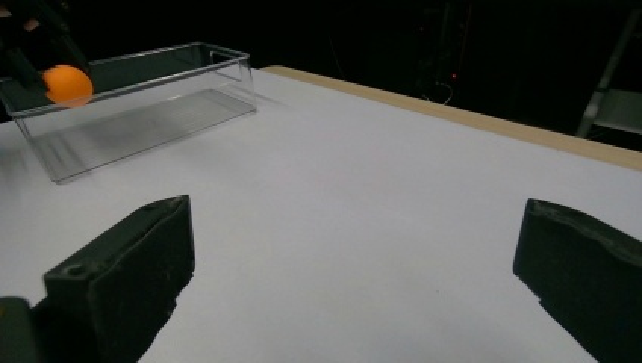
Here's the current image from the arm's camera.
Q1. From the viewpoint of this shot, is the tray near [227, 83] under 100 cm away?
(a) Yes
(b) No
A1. (a)

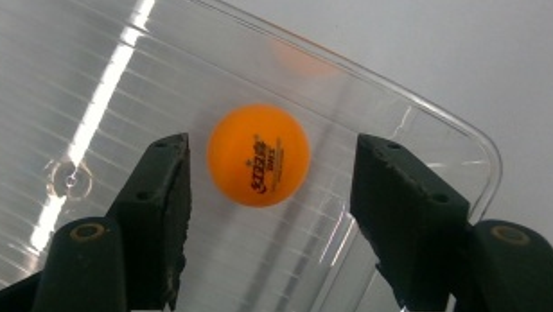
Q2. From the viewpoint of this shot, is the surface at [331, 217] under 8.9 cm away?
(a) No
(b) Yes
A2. (a)

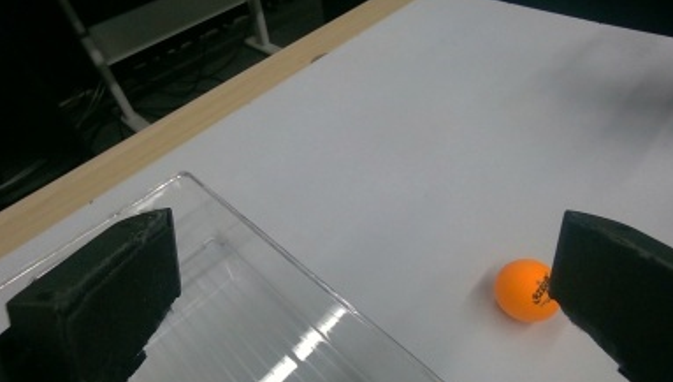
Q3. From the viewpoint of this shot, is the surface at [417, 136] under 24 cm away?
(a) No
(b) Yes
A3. (a)

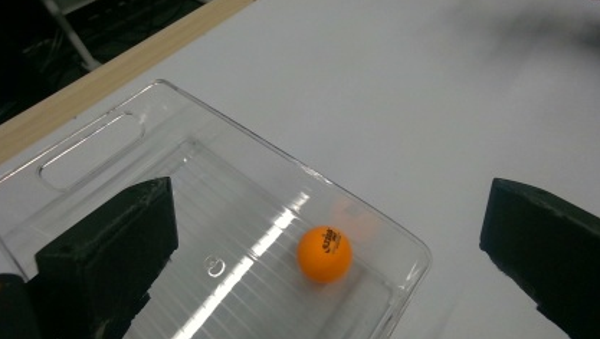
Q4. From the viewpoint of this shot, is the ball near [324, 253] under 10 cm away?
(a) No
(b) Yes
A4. (a)

